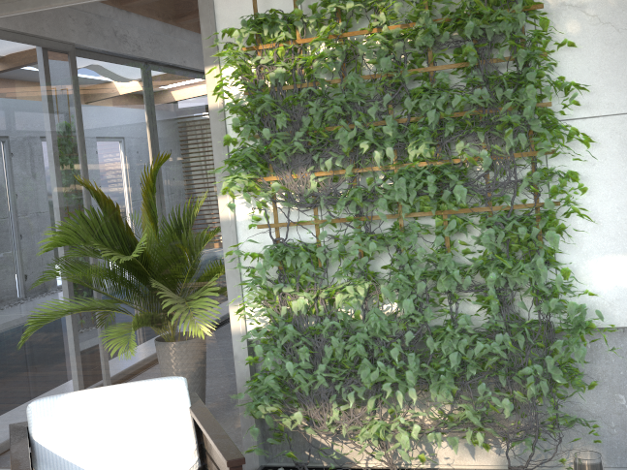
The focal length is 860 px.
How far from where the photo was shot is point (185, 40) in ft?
14.2

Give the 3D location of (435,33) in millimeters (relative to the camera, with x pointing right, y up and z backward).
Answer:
(531, 880, -3760)

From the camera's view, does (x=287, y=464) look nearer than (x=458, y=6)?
No

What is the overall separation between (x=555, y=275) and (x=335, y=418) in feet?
3.99

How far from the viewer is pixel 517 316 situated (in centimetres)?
399

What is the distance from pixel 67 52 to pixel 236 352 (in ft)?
5.99

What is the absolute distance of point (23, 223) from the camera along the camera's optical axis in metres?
4.67

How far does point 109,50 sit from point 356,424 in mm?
2277

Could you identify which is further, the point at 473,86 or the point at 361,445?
the point at 361,445

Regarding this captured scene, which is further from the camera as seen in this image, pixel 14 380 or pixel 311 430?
pixel 14 380

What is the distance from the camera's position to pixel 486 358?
3948mm

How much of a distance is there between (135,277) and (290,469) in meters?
1.27

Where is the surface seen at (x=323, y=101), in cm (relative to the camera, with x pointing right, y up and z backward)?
(5, 63, -405)

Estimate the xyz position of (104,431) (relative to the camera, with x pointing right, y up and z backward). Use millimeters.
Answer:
(-845, -793, -3452)

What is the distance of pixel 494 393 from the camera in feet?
13.0

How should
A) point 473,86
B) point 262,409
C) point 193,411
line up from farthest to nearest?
point 262,409, point 473,86, point 193,411

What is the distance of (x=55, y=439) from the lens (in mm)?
3395

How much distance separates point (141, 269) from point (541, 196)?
205 centimetres

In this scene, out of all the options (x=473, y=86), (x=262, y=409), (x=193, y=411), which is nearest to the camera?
(x=193, y=411)

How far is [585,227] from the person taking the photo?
12.9 ft

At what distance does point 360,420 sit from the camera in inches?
162

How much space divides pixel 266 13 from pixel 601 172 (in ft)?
5.67

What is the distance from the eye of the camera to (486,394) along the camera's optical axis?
3.86m
